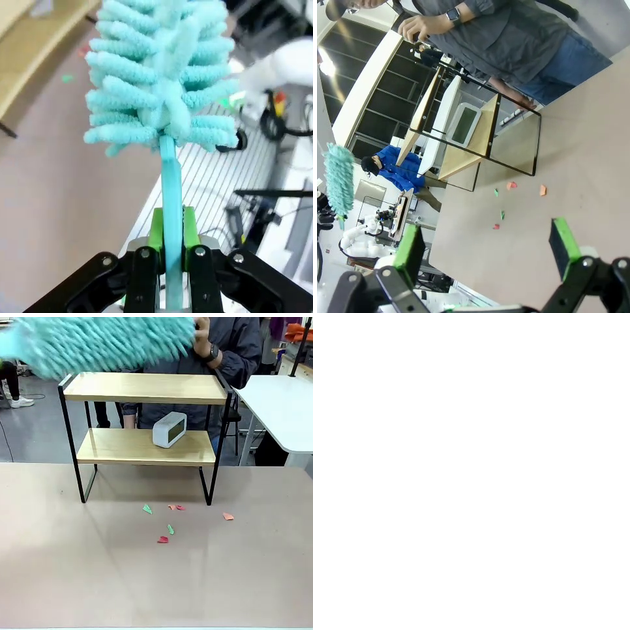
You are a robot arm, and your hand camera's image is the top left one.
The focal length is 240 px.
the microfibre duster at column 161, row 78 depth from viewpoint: 0.105 meters
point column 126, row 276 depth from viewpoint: 0.093 meters
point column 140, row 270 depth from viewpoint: 0.090 meters
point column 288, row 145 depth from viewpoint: 0.989 meters
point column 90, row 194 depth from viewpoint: 0.576 meters
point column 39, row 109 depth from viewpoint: 0.546 meters
